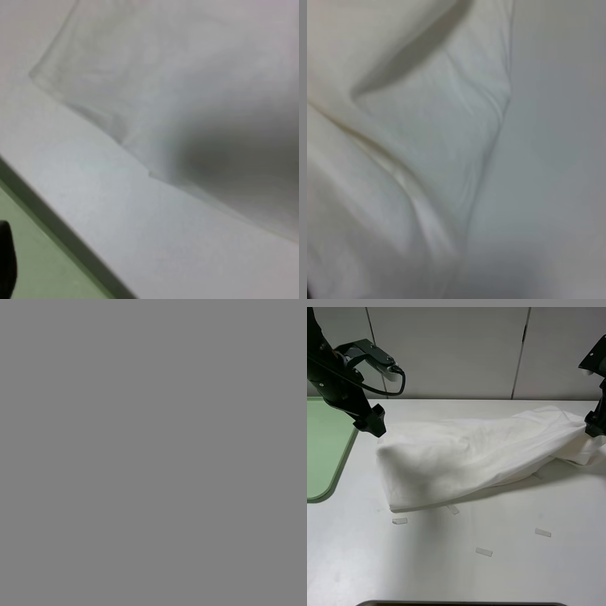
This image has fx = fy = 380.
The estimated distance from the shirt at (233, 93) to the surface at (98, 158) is 10cm.
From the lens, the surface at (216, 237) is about 26cm away.
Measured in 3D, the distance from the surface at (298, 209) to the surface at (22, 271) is 20cm.
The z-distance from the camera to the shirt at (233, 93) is 25cm.
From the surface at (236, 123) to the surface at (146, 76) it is 7cm.
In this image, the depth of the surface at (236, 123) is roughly 25cm.
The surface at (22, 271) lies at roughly 28cm from the camera.
